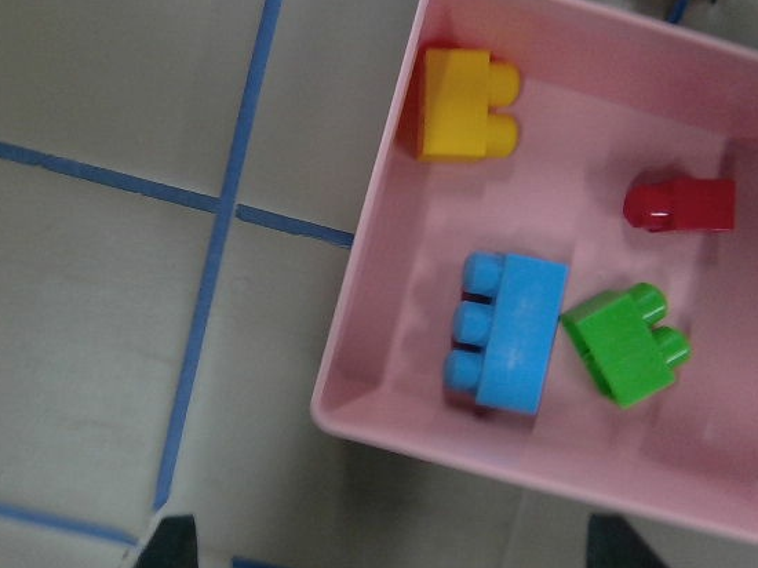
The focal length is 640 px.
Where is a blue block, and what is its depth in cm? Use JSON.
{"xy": [503, 331], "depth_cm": 39.0}
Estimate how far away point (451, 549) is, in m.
0.438
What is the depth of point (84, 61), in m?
0.406
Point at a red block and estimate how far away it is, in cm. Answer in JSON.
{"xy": [678, 204], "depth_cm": 38.4}
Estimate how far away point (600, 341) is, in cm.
39.1
